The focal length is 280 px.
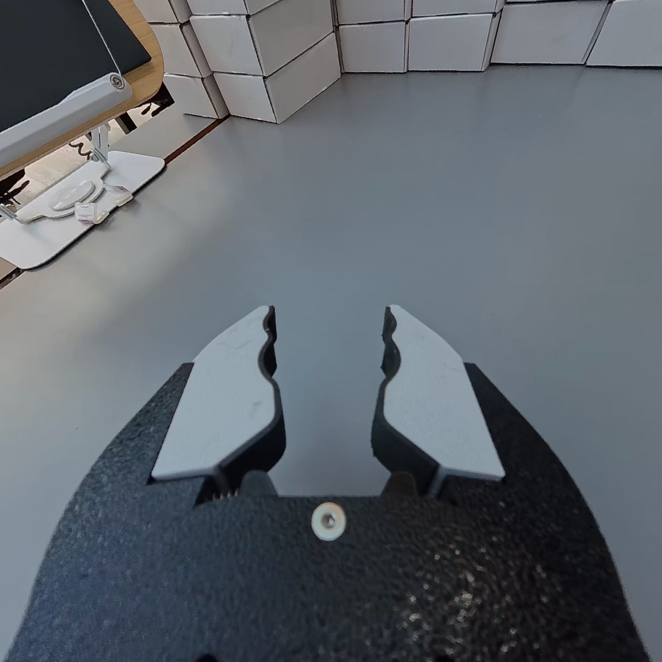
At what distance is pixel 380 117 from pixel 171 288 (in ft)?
1.09

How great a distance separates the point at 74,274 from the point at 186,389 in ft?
1.09

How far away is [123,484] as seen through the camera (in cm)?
5.8

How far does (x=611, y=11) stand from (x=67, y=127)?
56.2 cm

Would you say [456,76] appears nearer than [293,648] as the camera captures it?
No

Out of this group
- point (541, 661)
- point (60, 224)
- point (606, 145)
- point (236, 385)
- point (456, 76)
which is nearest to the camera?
point (541, 661)

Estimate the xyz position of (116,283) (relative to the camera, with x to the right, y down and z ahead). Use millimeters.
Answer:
(-217, -48, 281)

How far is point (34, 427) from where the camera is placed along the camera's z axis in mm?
209

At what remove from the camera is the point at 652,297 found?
0.18 meters

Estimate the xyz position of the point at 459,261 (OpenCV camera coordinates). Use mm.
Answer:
(101, -54, 219)

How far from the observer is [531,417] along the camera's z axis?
154mm

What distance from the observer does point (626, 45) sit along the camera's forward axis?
301mm

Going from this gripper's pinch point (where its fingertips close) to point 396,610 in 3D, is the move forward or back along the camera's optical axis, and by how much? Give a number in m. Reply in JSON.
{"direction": "back", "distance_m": 0.103}

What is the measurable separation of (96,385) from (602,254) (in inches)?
15.46

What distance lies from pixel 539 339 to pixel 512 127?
26.3cm

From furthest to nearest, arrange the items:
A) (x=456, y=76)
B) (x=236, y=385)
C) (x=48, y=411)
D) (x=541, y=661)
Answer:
1. (x=456, y=76)
2. (x=48, y=411)
3. (x=236, y=385)
4. (x=541, y=661)

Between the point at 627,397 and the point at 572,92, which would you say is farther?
the point at 572,92

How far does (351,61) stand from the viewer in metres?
0.43

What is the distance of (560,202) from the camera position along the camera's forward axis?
231 mm

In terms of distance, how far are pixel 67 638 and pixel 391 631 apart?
44 millimetres

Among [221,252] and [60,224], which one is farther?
[60,224]

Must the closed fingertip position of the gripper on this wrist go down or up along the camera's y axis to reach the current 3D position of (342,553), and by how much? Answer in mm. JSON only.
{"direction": "down", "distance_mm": 47}

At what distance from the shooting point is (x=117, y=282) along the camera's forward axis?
0.920 feet

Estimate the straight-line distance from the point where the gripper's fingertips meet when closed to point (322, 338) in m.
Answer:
0.07

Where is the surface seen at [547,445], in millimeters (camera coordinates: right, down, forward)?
(51, 27, 65)

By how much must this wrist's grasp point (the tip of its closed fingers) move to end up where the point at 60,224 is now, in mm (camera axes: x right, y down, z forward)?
(-346, -126, 213)

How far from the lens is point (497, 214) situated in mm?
237
